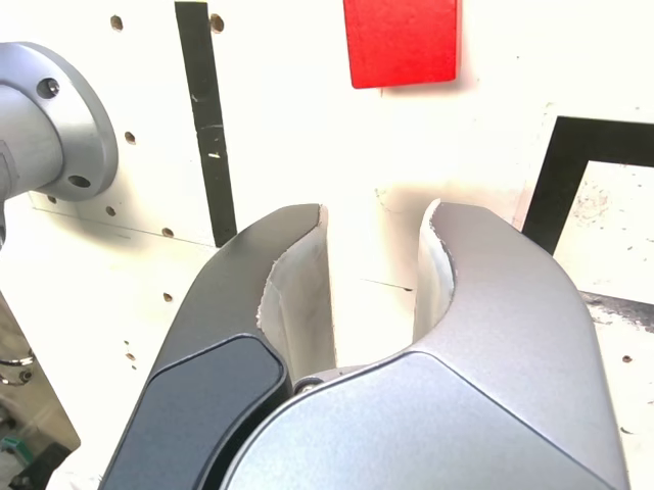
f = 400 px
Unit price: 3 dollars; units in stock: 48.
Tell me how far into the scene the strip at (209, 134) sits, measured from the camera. Looks like 238 millimetres.
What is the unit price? The unit price is 3 dollars.
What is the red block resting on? The red block is resting on a white surface.
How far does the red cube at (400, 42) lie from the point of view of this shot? Roughly 144 millimetres.
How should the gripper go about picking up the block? It should line up its open jaws on either side of the block, then close them gently until the grip is firm.
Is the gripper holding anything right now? No, the gripper's jaws are open with nothing between them.
